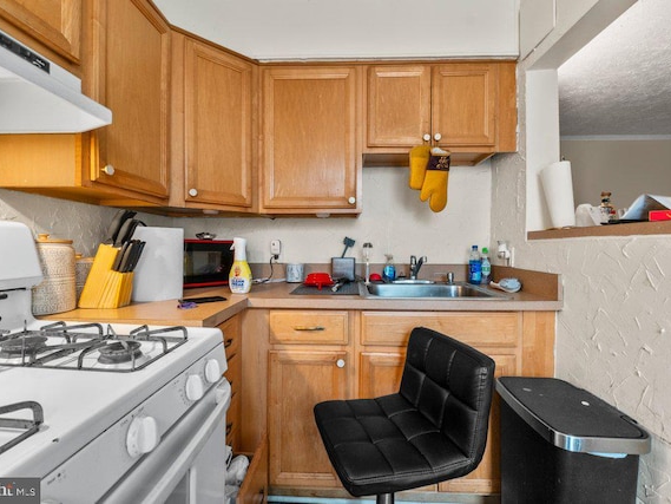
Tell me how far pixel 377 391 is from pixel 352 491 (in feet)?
2.04

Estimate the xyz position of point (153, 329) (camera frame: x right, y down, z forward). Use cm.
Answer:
(-50, 21, 93)

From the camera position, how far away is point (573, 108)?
2.60 meters

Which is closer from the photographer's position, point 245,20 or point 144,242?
point 144,242

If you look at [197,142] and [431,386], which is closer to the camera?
[431,386]

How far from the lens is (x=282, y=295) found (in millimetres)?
1561

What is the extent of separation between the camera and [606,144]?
10.9ft

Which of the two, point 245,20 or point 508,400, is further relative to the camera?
point 245,20

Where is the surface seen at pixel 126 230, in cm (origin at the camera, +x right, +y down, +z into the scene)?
(-81, -8, 131)

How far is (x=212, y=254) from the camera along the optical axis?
1.83 m

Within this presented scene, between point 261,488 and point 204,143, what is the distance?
4.95 feet

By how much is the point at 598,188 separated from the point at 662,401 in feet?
10.2

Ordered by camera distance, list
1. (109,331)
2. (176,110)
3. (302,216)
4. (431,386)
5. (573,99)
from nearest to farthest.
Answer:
(109,331), (431,386), (176,110), (302,216), (573,99)

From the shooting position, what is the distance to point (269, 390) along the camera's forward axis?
1.51 meters

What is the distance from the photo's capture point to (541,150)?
65.1 inches

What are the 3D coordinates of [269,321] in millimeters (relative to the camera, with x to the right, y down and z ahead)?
(-292, 308, 1502)

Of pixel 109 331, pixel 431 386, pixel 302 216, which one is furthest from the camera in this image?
pixel 302 216

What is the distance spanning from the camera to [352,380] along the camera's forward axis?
4.91ft

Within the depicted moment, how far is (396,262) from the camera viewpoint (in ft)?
6.91

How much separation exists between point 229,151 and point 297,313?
890mm

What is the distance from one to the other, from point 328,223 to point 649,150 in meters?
3.45

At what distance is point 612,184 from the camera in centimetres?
335

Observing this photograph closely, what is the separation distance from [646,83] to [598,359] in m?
2.11
